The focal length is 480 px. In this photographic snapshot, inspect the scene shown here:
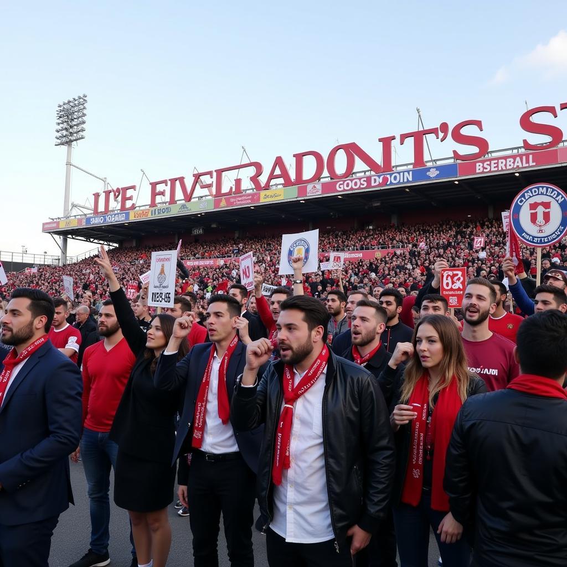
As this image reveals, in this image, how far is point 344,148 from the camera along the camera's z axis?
2738cm

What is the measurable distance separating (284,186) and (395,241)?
7555mm

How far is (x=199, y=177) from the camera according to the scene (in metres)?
34.1

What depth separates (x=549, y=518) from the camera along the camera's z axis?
6.23ft

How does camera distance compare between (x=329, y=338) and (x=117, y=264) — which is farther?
(x=117, y=264)

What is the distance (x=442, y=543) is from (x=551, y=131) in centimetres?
2368

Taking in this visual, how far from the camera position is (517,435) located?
196 centimetres

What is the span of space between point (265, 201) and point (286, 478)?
91.9ft

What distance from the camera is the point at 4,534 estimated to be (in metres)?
2.66

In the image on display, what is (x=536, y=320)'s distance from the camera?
2.09 metres

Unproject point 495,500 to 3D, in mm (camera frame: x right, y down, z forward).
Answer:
(889, 910, 2012)

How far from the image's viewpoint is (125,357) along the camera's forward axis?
4.05 metres

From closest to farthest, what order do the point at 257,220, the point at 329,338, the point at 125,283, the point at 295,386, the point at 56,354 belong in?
the point at 295,386 → the point at 56,354 → the point at 329,338 → the point at 125,283 → the point at 257,220

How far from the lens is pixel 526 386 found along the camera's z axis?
202 centimetres

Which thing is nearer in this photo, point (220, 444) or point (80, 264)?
point (220, 444)

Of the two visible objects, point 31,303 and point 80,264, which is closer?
point 31,303

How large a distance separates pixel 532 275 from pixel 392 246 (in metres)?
12.1

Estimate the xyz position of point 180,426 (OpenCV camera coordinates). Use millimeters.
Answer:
(-677, 934, 3146)

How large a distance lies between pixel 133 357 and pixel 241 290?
244 cm

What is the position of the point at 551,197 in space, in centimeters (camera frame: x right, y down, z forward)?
(314, -101, 564)

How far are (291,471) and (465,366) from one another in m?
1.15

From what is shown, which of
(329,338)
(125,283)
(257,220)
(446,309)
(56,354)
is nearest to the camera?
(56,354)

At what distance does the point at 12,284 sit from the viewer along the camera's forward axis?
37.5 meters
